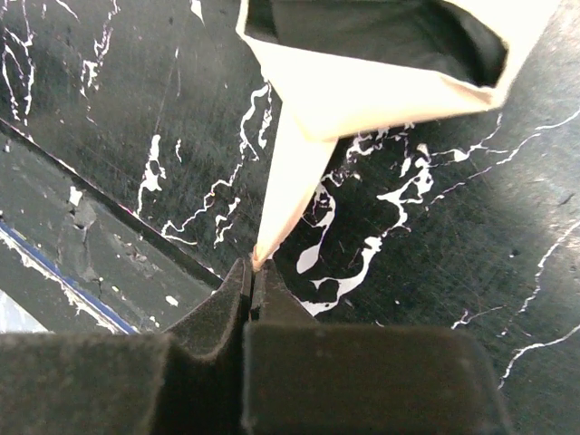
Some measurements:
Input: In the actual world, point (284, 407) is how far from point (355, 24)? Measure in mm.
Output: 108 millimetres
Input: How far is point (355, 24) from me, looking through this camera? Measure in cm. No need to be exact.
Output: 11 centimetres
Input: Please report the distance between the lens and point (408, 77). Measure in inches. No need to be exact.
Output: 4 inches
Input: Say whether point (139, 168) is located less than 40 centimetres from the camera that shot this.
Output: yes
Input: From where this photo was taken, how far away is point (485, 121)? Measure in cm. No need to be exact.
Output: 11 centimetres
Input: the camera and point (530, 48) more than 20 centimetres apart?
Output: no
